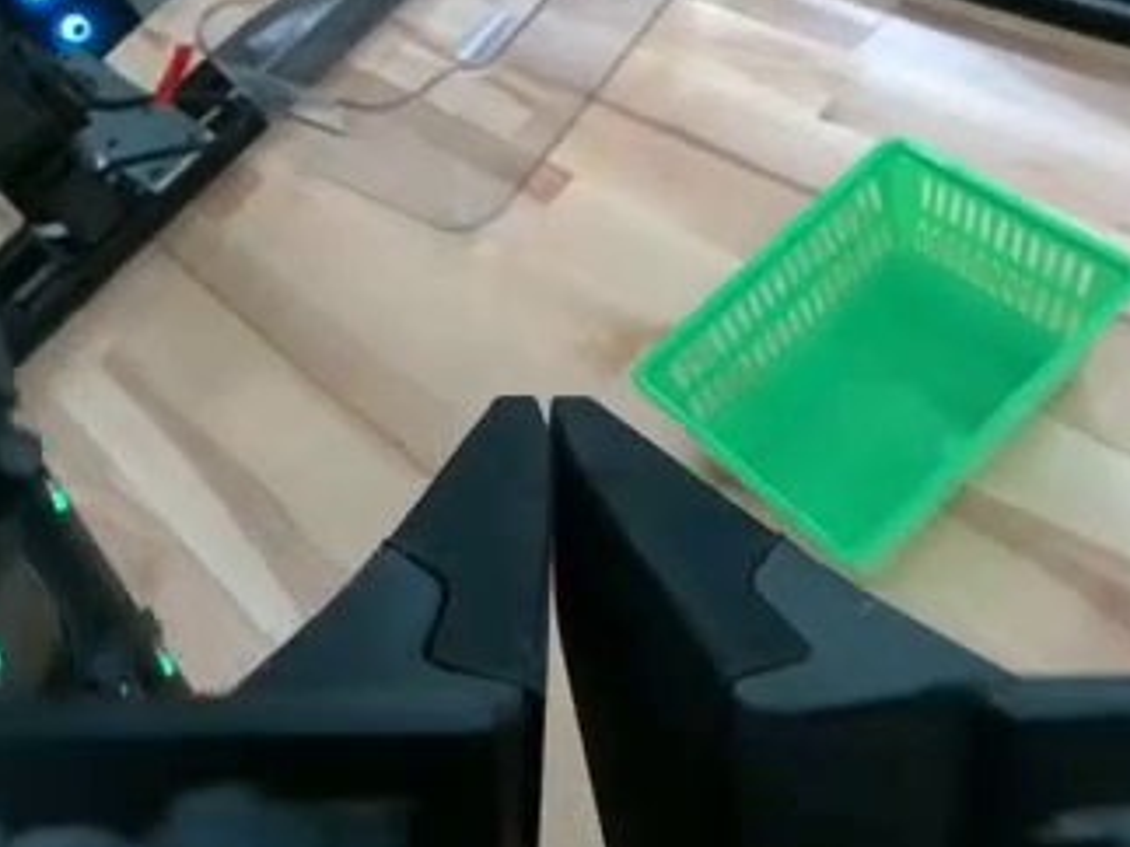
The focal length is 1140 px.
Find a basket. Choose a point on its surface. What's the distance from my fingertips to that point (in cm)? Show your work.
Where the fingertips would meet: pixel (568, 458), depth ≈ 10.9 cm
Basket: pixel (900, 341), depth ≈ 46.7 cm
Forward = object depth - fingertip depth = 46.7 - 10.9 = 35.8 cm
Right of the fingertips ≈ 17.1 cm
Down from the fingertips ≈ 1.3 cm
Distance = √(forward² + right² + down²) = √(35.8² + 17.1² + 1.3²) = 39.7 cm
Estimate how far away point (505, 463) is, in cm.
8.9
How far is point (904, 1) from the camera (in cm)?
58.1
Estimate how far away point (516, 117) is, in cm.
63.2
